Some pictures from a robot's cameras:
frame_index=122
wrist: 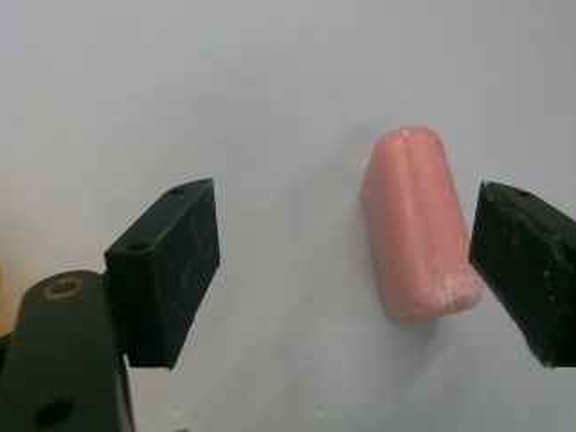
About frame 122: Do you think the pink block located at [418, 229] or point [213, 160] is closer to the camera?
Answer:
In the comparison between the pink block located at [418, 229] and point [213, 160], the closer to the camera is the pink block located at [418, 229].
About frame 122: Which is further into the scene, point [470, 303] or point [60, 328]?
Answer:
Between point [60, 328] and point [470, 303], the one that lies farther from the camera is point [470, 303].
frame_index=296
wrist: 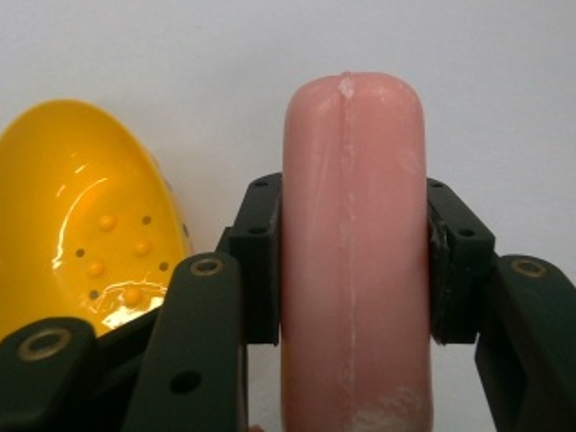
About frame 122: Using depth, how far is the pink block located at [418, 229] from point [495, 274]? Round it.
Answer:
In the real scene, the pink block located at [418, 229] and point [495, 274] are separated by 0.05 m, point to point.
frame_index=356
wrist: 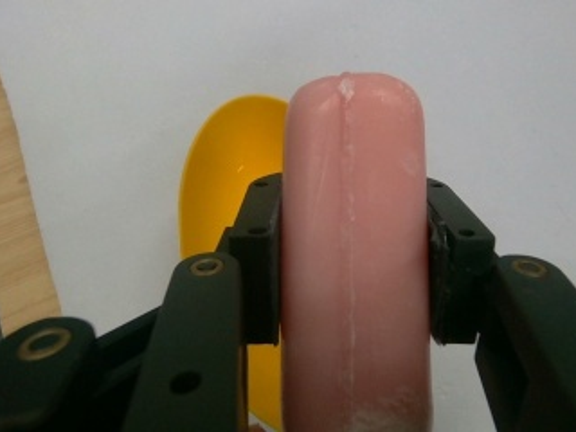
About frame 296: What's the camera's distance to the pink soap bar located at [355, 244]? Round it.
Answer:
The distance between the lens and the pink soap bar located at [355, 244] is 0.07 m.
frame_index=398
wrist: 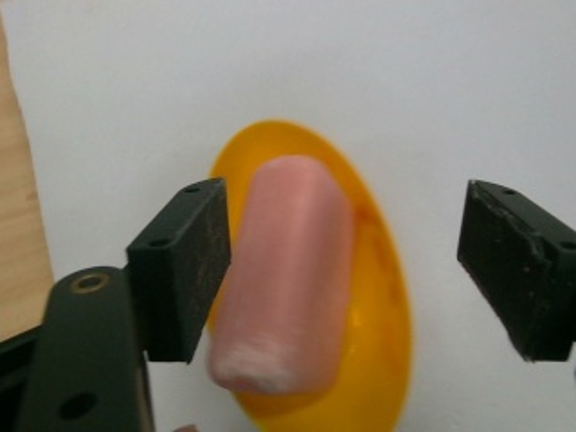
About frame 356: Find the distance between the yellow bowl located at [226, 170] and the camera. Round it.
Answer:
From where the picture was taken, the yellow bowl located at [226, 170] is about 0.17 m away.
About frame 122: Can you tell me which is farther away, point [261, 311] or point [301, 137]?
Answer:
Ranking point [261, 311] and point [301, 137] by depth, the farther comes out as point [301, 137].
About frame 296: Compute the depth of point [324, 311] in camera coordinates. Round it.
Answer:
The estimated depth of point [324, 311] from the camera is 0.07 m.
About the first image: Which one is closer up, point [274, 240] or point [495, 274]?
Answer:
From the camera's viewpoint, the closer of point [274, 240] and point [495, 274] is point [495, 274].
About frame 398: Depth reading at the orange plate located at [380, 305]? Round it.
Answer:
The orange plate located at [380, 305] lies at roughly 0.16 m from the camera.
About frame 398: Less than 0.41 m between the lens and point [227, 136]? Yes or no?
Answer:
Yes
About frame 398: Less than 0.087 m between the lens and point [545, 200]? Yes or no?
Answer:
No
